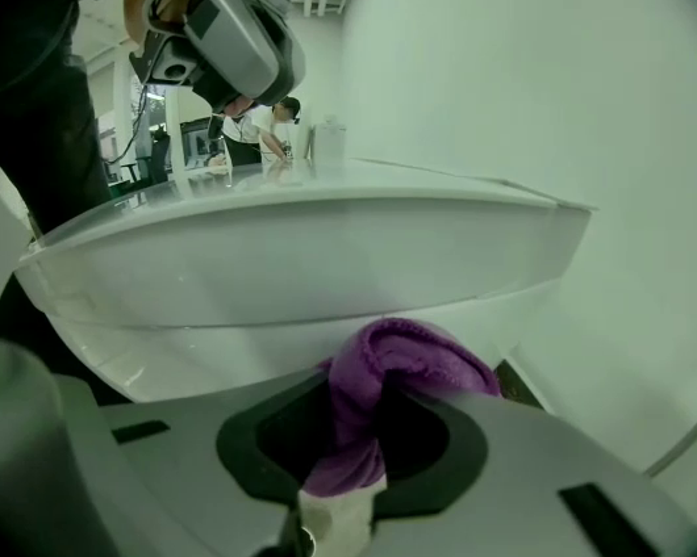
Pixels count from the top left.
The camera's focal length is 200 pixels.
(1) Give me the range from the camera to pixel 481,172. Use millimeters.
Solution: 477 millimeters
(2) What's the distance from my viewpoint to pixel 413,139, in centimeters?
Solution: 76.5 centimeters
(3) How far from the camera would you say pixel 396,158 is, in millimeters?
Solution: 932 millimeters
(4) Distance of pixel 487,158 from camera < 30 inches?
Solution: Yes
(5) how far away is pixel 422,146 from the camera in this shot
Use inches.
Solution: 28.3 inches
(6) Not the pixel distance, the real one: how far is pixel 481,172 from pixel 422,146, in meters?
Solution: 0.357 meters
